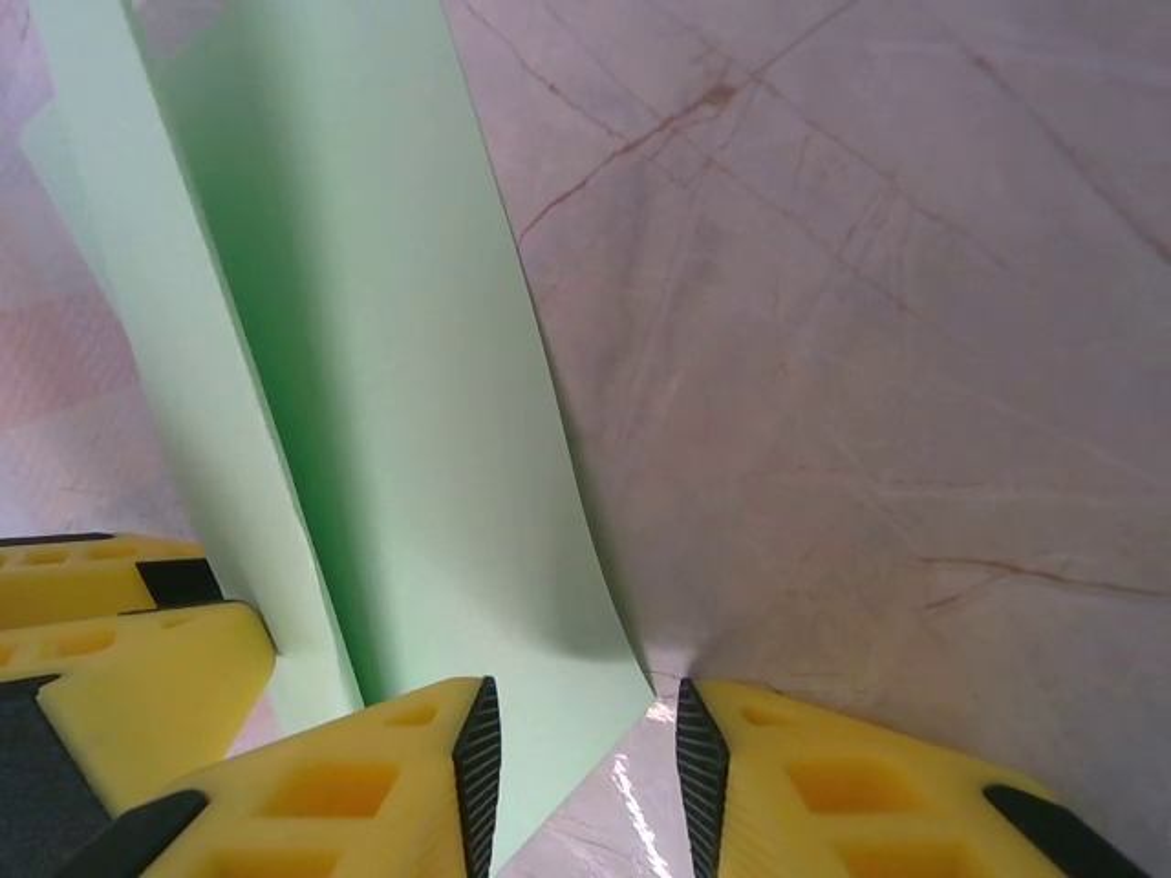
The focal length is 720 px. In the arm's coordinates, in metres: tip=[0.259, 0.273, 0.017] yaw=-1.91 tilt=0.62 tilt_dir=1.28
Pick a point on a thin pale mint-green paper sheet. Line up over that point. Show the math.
Thin pale mint-green paper sheet: at (322, 119)
Going straight down, the gripper lands at: (621, 675)
Error right in the image ≈ -0.042 m
Error up in the image ≈ 0.069 m
Image right, in the arm's axes = (cos(yaw), sin(yaw)) = (cos(-1.91), sin(-1.91)) = (-0.333, -0.943)
Image up, in the arm's axes = (-sin(yaw), cos(yaw)) = (0.943, -0.333)
Move = error right × image right + error up × image up = -0.042 × (-0.333, -0.943) + 0.069 × (0.943, -0.333) = (0.079, 0.017) m
New position = tip + move = (0.259, 0.273) + (0.079, 0.017) = (0.338, 0.290) m
Distance to move = √(0.079² + 0.017²) = 0.081 m
Lined up to begin with (within 0.02 m)? 0.081 ≥ 0.02, so no
